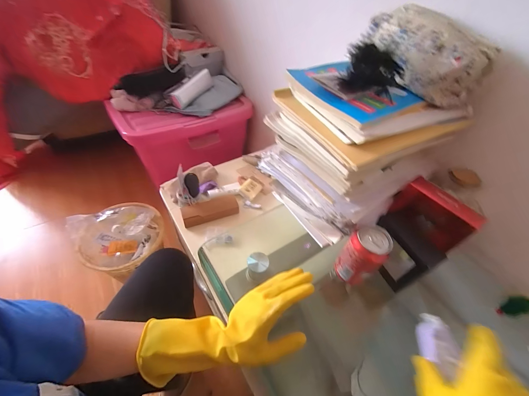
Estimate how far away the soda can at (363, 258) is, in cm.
41.2
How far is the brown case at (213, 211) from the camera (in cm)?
68.3
